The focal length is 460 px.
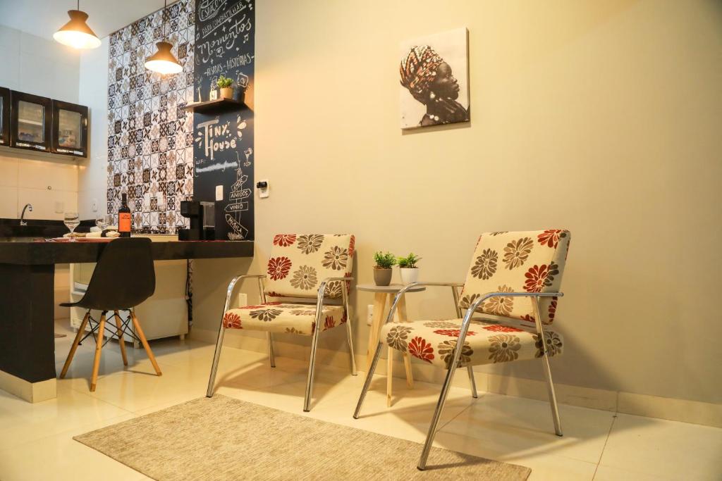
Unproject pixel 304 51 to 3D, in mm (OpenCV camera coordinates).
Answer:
(-378, -1258, 3059)

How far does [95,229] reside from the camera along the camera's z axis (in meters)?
4.11

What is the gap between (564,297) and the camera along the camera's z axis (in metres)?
2.22

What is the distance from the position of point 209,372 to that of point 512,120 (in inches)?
86.9

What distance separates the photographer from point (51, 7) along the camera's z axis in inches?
152

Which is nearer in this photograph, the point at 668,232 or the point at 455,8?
the point at 668,232

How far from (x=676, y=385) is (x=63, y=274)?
490 centimetres

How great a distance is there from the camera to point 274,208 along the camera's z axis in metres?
3.19

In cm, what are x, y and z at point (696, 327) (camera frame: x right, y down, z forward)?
(142, 37, 194)

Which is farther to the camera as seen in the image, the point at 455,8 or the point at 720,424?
the point at 455,8

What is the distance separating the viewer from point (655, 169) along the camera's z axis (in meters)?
2.02

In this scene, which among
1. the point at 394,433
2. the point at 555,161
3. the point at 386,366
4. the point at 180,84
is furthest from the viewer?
the point at 180,84

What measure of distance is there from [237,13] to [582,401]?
3.37 meters

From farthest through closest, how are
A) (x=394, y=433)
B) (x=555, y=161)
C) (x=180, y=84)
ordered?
(x=180, y=84) → (x=555, y=161) → (x=394, y=433)

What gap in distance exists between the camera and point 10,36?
14.1 ft

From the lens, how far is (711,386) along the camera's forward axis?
6.28ft

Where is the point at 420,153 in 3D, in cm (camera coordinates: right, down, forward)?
(34, -49, 259)

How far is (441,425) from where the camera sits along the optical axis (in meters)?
1.94

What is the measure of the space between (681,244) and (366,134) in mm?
1702

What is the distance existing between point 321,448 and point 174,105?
3.21 meters

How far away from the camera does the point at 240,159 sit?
11.1ft

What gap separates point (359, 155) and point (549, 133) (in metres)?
1.09
